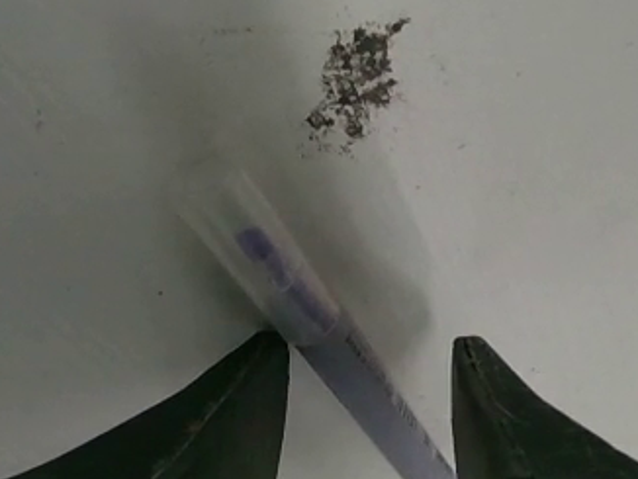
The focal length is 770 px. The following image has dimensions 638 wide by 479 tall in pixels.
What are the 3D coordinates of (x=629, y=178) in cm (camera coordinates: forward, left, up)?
(15.5, -6.5, 1.3)

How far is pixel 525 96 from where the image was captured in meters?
0.133

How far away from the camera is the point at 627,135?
0.484 ft

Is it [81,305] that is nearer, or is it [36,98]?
[36,98]

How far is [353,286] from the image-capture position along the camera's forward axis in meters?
0.145

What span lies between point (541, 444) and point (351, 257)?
61mm

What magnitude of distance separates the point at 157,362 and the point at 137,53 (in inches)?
2.28

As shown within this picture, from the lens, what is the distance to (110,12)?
0.336 ft

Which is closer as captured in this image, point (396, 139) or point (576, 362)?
point (396, 139)

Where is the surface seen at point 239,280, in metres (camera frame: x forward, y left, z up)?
(0.135, 0.013, -0.007)

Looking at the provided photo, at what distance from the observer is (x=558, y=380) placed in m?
0.190

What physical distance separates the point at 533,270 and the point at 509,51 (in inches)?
2.11

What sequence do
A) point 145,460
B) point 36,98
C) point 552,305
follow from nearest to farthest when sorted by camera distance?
point 145,460 → point 36,98 → point 552,305

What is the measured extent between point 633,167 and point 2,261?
0.119 m

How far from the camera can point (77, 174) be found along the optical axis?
114 mm

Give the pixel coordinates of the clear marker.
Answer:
(343,364)

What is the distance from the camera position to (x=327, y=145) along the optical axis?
12.5 centimetres

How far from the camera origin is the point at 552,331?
6.94 inches
